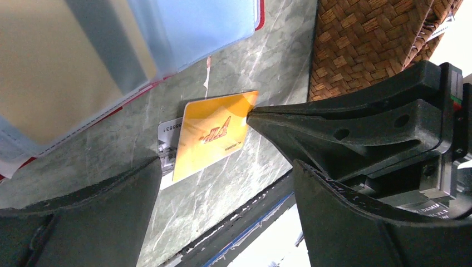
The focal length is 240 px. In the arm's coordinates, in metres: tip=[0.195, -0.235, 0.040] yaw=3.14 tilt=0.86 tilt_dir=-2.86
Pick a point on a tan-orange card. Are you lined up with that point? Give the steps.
Tan-orange card: at (214, 130)
Going straight down, the gripper lands at: (192, 141)
Offset right in the picture ≈ 0.020 m
Offset up in the picture ≈ -0.003 m
Picture right, in the arm's axes = (cos(yaw), sin(yaw)) = (cos(3.14), sin(3.14)) = (-1.000, 0.002)
Picture up, in the arm's axes = (-sin(yaw), cos(yaw)) = (-0.002, -1.000)
Move = offset right × picture right + offset up × picture up = 0.020 × (-1.000, 0.002) + (-0.003) × (-0.002, -1.000) = (-0.020, 0.003) m
New position = tip + move = (0.195, -0.235) + (-0.020, 0.003) = (0.175, -0.232) m
Length of the move = √((-0.020)² + 0.003²) = 0.02022 m
Lined up (within 0.02 m)? 0.02022 ≥ 0.02, so no
